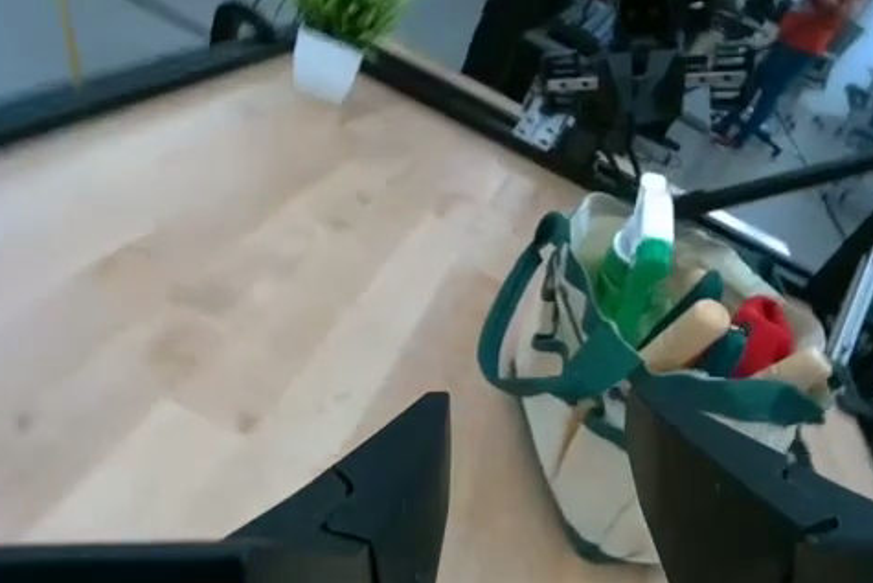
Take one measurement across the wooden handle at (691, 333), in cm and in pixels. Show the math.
True size ≈ 4.1 cm
Edge pixels: (649, 368), (723, 308)
Apparent size = √((723 - 649)² + (368 - 308)²) = 95 px
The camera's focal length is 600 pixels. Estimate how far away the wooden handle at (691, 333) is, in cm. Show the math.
Depth = focal length · true size / apparent size = 600 · 4.1 / 95 = 25.9 cm
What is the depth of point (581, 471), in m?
0.309
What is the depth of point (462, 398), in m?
0.397
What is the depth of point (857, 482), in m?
0.502
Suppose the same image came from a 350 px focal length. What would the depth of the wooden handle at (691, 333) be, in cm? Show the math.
Depth = focal length · true size / apparent size = 350 · 4.1 / 95 = 15.1 cm
